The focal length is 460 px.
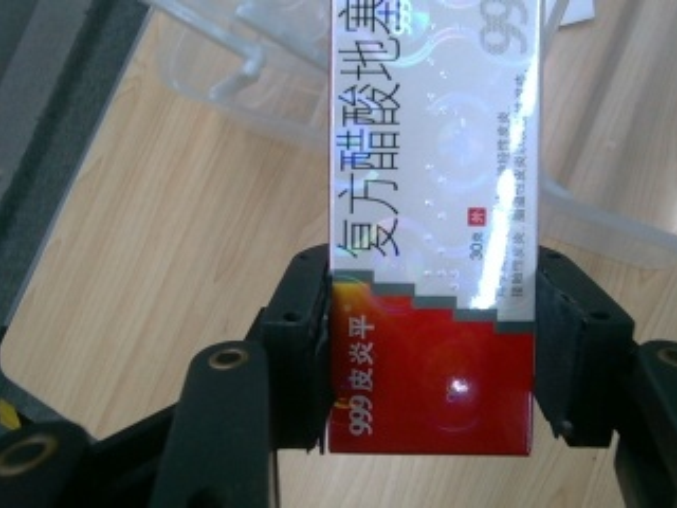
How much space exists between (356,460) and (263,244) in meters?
0.174

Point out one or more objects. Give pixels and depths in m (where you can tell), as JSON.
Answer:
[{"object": "wooden table", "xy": [144, 263], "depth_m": 0.401}, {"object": "clear plastic box", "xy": [673, 159]}, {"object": "carton", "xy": [428, 225], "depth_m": 0.086}]

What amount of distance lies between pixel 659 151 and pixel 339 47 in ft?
0.934

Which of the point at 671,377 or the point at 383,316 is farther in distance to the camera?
the point at 383,316

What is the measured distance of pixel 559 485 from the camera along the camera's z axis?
26.8 cm

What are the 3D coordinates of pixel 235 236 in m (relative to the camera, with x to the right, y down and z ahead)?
(-0.081, -0.014, 0.376)

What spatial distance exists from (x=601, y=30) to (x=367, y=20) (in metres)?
0.302

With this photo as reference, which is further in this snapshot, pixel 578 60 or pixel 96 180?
pixel 96 180

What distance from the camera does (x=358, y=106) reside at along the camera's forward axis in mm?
84

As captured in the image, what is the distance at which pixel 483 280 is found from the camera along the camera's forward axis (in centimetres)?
8.5

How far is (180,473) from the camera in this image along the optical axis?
0.049 m

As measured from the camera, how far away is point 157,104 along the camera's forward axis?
0.423 metres

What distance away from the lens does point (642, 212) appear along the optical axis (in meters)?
0.276

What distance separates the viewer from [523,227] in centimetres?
8.4

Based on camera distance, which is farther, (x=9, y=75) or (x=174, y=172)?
(x=9, y=75)

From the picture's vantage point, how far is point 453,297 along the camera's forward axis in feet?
0.279

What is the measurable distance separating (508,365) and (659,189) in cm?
26.5

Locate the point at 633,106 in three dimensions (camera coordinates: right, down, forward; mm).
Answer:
(196, -98, 287)
